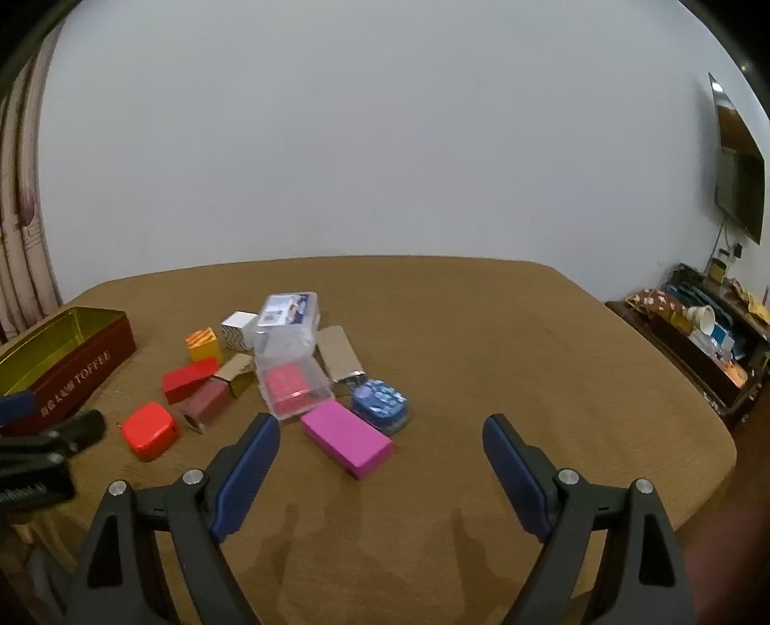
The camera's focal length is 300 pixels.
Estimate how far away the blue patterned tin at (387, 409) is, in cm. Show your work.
Physical size ~ 4.5 cm
Endpoints: (356, 388), (405, 422)
Size in the image = sqrt((405 - 356)**2 + (422 - 388)**2) = 60 px
Depth = focal length * physical size / size in the image = 300 * 4.5 / 60 = 22.5 cm
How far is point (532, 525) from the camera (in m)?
0.06
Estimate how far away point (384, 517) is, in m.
0.15
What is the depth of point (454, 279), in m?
0.47
